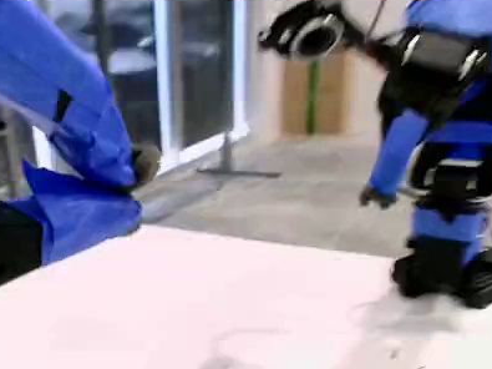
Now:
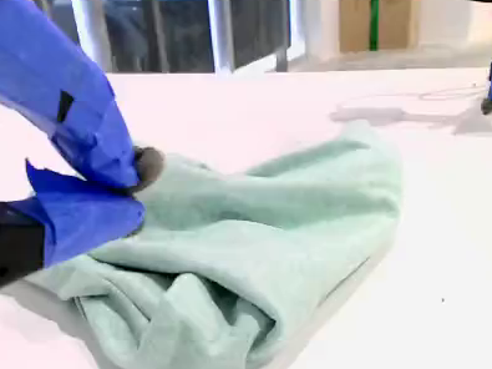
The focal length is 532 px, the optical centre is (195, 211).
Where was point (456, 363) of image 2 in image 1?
out of view
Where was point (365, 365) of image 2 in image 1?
out of view
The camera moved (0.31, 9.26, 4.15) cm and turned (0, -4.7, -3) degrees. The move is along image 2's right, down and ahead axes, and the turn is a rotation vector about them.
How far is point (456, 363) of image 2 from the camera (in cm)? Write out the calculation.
In image 1: out of view, so can't triangulate
Depth ≈ 15.4 cm
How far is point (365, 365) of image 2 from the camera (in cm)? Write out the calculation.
In image 1: out of view, so can't triangulate
Depth ≈ 15.7 cm
